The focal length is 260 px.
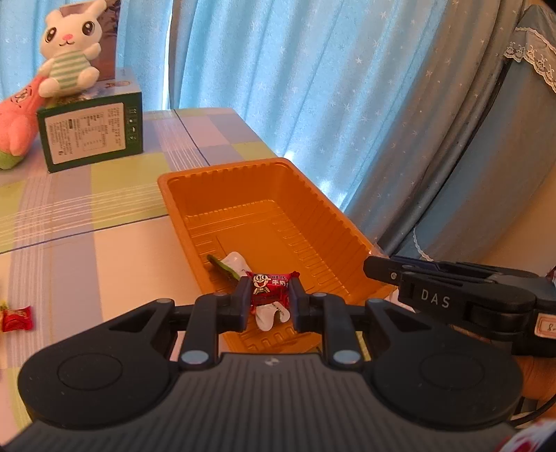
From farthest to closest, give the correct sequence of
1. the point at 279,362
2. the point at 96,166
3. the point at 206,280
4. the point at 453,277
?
the point at 96,166, the point at 206,280, the point at 453,277, the point at 279,362

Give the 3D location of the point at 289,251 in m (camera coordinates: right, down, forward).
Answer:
(0.025, 0.044, 0.365)

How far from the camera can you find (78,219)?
0.304 meters

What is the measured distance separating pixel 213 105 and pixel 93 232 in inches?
22.73

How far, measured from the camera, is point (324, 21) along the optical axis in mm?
575

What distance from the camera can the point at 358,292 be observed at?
0.320m

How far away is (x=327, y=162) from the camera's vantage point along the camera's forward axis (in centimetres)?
96.0

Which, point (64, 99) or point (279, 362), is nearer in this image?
point (279, 362)

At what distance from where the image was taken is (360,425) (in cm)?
3.7

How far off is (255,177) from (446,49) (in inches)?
38.89

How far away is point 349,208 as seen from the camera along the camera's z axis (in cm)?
125.4

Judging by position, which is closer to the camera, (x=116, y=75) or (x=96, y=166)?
(x=96, y=166)

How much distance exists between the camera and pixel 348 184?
3.326 ft

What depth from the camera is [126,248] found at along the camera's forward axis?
0.299 metres

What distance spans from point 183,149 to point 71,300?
1.166ft

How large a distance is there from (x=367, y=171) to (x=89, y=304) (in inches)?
43.95

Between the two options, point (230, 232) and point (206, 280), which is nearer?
point (206, 280)

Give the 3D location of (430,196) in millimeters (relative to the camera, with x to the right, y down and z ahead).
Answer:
(750, -109, 1066)

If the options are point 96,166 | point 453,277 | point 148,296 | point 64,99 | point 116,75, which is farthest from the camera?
point 116,75

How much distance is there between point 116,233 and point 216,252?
143 mm

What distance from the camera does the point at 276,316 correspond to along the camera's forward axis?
0.884 ft

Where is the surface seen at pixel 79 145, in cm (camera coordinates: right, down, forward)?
(-34.1, -13.3, 35.7)

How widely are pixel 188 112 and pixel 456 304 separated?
69.1 cm
